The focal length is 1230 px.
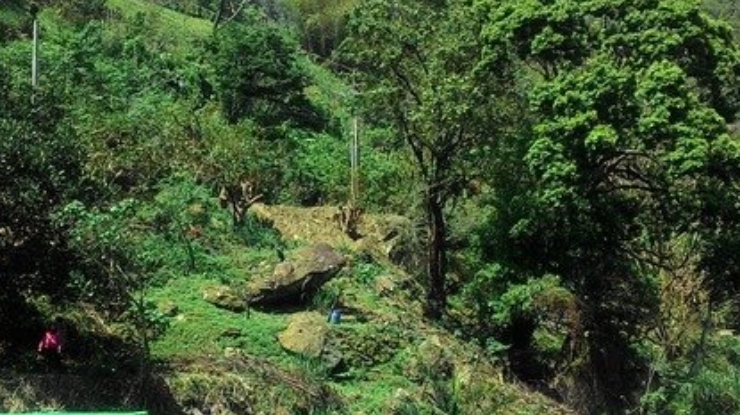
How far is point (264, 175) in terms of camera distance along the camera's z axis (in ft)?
114

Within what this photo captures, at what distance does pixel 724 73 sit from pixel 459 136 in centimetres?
652

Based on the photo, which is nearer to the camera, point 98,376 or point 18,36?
point 98,376

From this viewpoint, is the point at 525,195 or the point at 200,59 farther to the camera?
the point at 200,59

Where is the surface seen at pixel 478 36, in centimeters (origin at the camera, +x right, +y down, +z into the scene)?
(256, -405, 2914)

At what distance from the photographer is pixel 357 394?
2618cm

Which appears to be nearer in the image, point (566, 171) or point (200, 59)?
point (566, 171)

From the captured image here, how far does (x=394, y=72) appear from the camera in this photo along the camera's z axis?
29.8 m

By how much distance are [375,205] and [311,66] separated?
18903mm

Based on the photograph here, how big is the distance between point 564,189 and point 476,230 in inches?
167

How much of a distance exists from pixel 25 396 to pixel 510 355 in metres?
13.0

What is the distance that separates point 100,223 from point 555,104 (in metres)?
10.2

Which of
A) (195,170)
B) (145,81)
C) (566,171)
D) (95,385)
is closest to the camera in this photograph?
(95,385)

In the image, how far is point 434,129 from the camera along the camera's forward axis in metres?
29.5

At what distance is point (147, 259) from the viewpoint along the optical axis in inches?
1003

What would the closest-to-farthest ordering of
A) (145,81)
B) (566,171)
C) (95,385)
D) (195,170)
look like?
1. (95,385)
2. (566,171)
3. (195,170)
4. (145,81)

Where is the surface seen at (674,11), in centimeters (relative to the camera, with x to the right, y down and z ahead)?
(637, -411, 2596)

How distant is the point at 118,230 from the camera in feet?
71.1

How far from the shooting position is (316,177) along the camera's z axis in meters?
37.5

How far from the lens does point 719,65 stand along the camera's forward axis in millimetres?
26244

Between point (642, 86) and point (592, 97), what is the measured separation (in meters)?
1.02

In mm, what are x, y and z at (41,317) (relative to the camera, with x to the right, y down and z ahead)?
(-5815, 1956, 21561)

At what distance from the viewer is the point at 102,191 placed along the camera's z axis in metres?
21.7
